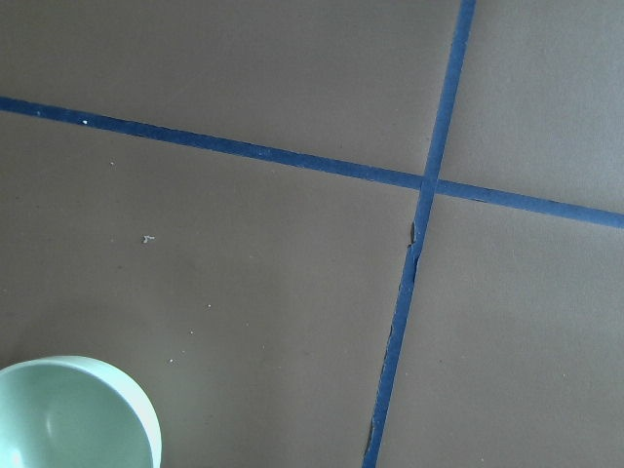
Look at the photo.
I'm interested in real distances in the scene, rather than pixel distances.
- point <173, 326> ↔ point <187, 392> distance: 5.2 cm
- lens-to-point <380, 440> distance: 33.6 cm
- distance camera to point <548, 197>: 32.0 cm
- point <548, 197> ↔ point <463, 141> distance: 7.2 cm
